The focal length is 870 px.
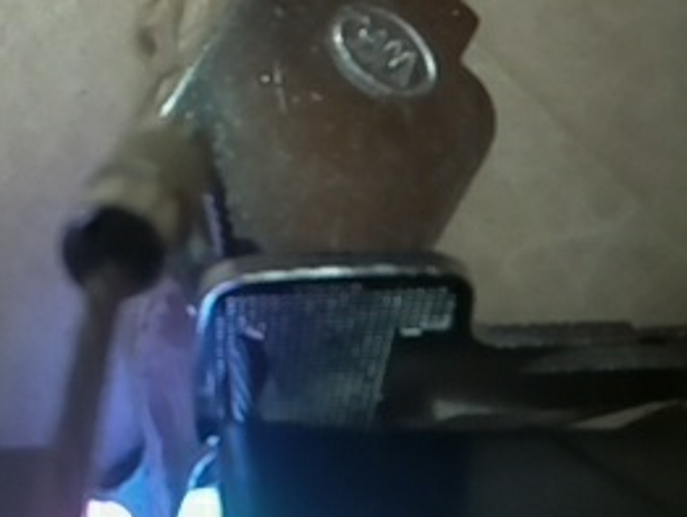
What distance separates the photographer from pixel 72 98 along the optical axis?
0.064 m

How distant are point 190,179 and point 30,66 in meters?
0.015

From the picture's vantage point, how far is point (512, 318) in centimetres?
7.9

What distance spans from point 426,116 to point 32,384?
3.8 cm

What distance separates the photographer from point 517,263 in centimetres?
7.8

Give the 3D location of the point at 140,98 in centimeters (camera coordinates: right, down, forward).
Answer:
(-1.5, -1.2, 6.6)

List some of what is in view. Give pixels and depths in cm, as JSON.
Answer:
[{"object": "silver keys", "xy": [355, 116], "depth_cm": 7.0}]

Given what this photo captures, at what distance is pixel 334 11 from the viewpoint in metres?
0.068

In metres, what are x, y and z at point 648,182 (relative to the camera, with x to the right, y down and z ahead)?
(0.026, -0.007, 0.082)

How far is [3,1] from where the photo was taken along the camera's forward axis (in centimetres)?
6.1

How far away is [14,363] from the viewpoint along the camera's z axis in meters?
0.065

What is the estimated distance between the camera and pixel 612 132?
0.262 feet

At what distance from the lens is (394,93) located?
7.1 centimetres

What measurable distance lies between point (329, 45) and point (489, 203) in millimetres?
19
